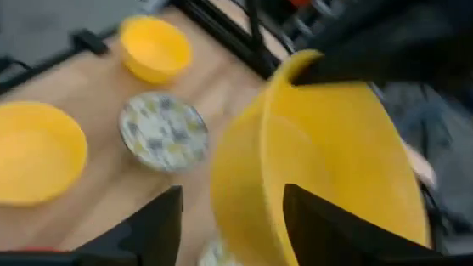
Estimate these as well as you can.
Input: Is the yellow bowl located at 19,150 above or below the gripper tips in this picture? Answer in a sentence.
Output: The yellow bowl located at 19,150 appears above the gripper tips in the picture.
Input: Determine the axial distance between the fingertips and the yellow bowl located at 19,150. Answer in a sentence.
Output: Counting only the direction the gripper points, the yellow bowl located at 19,150 is ahead of the jaw tips by 20.5 cm.
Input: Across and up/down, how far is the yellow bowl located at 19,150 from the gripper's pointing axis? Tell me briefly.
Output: The gripper should go 23.0 cm left and 6.0 cm down.
